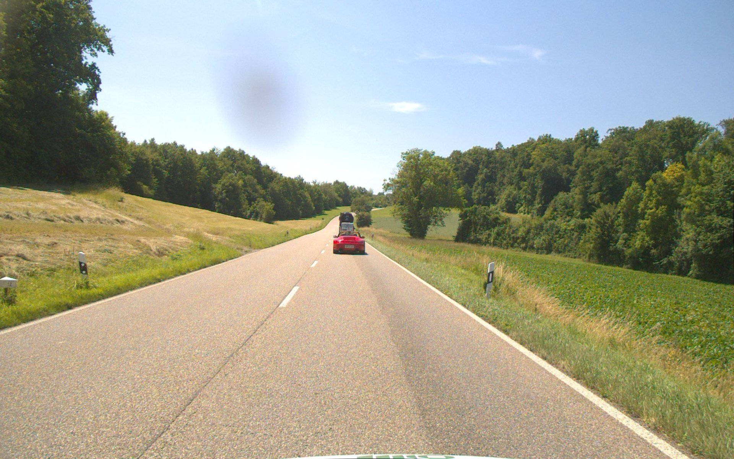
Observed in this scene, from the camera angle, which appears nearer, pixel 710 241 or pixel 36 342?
pixel 36 342

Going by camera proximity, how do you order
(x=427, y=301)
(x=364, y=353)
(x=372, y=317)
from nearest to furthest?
(x=364, y=353) → (x=372, y=317) → (x=427, y=301)

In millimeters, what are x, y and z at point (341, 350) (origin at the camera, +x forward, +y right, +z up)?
(7801, -400, -1498)

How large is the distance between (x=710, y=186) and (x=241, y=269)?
73.5m

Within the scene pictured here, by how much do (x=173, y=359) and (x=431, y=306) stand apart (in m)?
6.21

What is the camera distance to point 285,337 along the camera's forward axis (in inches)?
335

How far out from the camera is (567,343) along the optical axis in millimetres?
7874

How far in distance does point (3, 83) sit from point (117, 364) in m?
55.1

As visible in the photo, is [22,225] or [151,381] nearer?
[151,381]

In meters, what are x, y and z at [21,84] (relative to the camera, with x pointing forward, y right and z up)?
(62.19, -35.44, 13.53)

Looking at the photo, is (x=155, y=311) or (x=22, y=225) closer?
(x=155, y=311)

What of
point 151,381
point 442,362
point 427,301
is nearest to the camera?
point 151,381

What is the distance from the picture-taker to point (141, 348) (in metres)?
7.82

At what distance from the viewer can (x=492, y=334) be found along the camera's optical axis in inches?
362

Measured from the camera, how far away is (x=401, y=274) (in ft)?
66.9

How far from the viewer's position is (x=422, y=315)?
11.0 metres

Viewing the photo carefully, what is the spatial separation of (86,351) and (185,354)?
1.30 metres

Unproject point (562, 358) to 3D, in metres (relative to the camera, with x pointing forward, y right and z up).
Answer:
(7.40, 2.27, -1.52)

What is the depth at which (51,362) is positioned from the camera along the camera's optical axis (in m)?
7.05

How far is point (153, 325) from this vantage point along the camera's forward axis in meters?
9.58

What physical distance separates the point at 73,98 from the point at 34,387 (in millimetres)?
79566

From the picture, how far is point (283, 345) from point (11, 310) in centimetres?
499

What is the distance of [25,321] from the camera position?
9.72 metres
